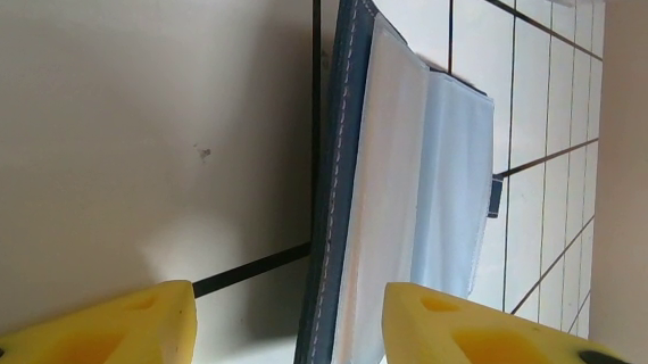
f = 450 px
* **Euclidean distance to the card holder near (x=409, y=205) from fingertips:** 7.0 cm
